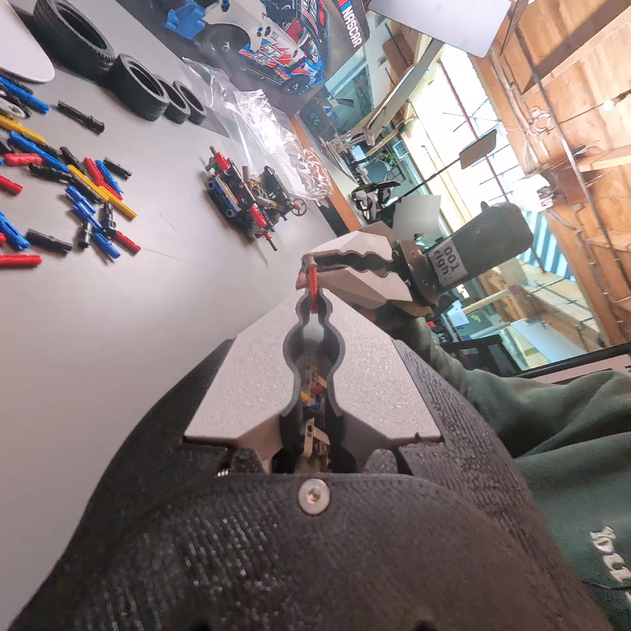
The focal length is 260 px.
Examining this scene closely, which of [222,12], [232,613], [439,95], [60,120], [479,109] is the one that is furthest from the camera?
[439,95]

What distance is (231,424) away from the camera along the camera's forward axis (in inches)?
2.64

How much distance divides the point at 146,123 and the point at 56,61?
0.062 meters

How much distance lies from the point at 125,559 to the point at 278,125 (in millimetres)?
540

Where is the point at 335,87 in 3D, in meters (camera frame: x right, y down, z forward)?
(0.357, -4.027, 4.678)

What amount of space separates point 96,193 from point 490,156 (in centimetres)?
634.4

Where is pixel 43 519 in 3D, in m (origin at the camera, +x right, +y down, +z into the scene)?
(-0.091, 0.068, 0.088)

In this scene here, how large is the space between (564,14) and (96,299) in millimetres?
5335

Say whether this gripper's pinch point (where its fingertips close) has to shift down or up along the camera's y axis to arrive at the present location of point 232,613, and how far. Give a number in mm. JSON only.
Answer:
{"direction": "down", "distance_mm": 57}

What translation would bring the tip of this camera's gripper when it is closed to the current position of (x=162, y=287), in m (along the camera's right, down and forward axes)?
(-0.099, -0.004, 0.019)

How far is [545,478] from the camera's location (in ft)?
0.938

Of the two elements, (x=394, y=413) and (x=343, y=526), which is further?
(x=394, y=413)

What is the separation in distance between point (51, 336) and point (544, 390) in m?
0.506

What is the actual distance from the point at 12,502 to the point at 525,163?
6045 millimetres

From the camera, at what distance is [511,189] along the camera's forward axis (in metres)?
4.669

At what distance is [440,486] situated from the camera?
0.055m

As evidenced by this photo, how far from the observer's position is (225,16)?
14.41 inches

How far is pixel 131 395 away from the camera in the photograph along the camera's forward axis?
0.127 metres

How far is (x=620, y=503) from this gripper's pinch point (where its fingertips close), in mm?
347

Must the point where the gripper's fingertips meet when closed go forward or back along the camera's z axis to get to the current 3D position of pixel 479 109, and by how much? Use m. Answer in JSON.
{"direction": "forward", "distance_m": 4.375}

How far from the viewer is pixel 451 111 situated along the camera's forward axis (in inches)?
189.87

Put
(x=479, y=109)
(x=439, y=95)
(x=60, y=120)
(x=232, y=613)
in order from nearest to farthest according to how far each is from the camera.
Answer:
(x=232, y=613)
(x=60, y=120)
(x=479, y=109)
(x=439, y=95)

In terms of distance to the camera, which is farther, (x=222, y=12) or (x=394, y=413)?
(x=222, y=12)

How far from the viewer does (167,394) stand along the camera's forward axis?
0.245 feet

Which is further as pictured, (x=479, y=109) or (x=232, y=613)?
(x=479, y=109)

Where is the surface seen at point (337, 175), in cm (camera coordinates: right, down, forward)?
(6.5, -42.1, 79.5)

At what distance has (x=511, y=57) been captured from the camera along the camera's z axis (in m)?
3.800
